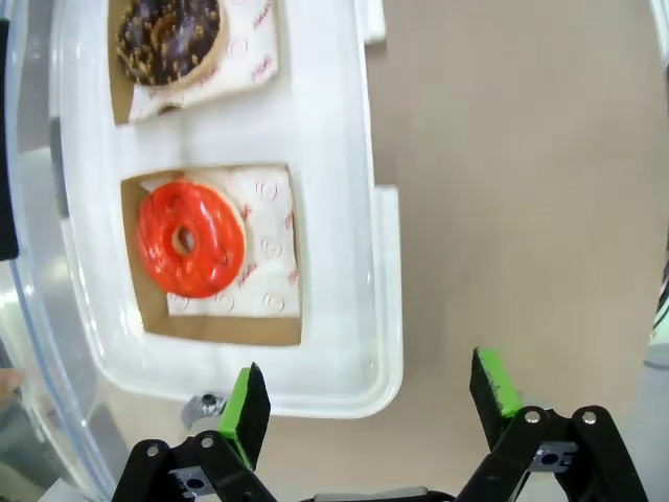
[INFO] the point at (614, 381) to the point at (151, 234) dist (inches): 17.2
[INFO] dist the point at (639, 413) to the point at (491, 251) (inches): 10.9
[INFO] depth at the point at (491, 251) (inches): 10.8
